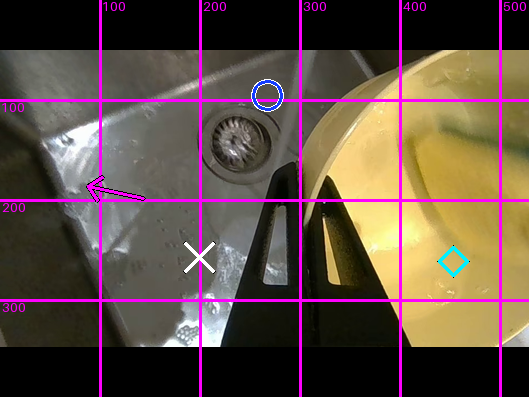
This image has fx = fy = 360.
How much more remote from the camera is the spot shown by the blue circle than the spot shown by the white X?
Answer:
The spot shown by the blue circle is 2.8 in farther back.
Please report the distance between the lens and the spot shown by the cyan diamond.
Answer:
I'd estimate 6.8 in.
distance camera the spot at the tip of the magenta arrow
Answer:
It's 17.2 in away.
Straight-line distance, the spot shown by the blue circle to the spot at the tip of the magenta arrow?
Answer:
I get 10.5 in.
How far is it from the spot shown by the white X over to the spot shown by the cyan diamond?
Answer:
Looks like 12.5 in.
